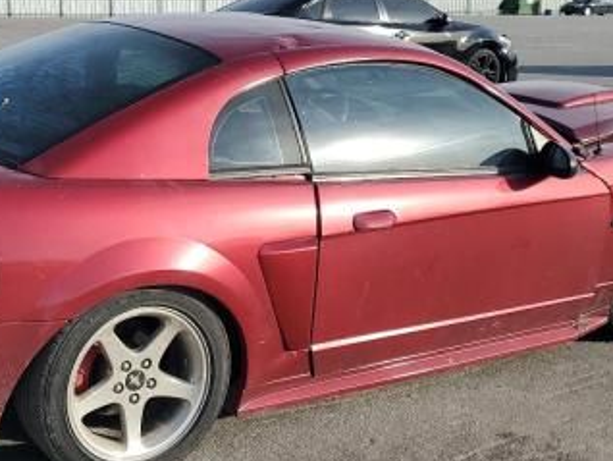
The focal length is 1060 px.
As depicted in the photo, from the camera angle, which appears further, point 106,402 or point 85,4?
point 85,4

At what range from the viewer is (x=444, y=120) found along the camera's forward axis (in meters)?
4.08

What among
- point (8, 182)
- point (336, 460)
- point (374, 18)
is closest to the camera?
point (8, 182)

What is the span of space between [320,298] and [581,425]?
120 cm

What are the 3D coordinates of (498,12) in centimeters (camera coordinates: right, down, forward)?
(901, -1032, 5200)

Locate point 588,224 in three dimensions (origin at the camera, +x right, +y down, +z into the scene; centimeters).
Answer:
(112, -2, 438)

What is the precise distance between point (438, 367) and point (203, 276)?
3.93 feet

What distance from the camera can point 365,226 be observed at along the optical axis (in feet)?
12.0

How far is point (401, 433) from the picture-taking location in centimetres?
388

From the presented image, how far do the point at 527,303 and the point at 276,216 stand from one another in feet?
4.23

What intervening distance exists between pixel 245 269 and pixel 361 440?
0.85 m

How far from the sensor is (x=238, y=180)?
3.46m

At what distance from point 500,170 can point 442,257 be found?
466 millimetres

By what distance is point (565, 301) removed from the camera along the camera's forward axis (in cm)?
440

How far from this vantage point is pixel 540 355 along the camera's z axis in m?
4.77

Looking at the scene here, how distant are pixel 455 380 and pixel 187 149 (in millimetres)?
1676

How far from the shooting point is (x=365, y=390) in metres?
4.04

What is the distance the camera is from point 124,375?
10.7 feet

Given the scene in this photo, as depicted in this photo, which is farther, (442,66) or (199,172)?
(442,66)

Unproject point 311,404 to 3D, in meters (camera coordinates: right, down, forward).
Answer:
(0.02, 0.66, 4.03)

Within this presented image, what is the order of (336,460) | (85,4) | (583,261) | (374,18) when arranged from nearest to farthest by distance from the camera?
(336,460) → (583,261) → (374,18) → (85,4)

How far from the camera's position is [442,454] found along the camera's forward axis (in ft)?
12.3
